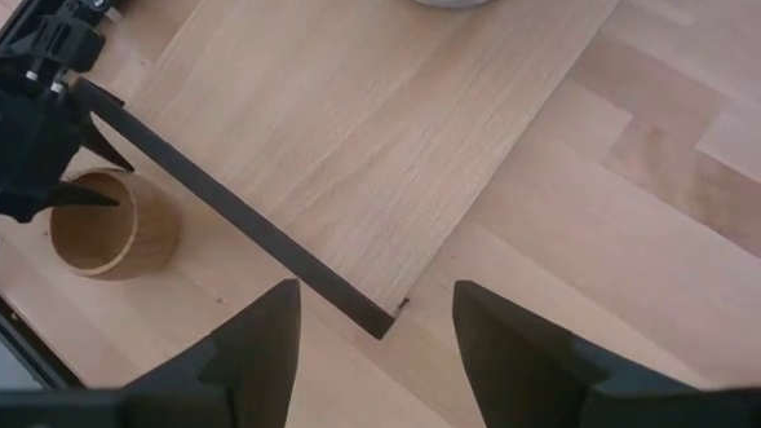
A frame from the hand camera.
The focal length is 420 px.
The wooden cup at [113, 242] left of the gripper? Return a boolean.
true

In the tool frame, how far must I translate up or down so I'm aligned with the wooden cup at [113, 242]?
It's 3.5 in down.

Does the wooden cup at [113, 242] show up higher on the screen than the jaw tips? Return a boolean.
True.

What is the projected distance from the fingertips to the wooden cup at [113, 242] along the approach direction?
10.3 in along the approach axis.

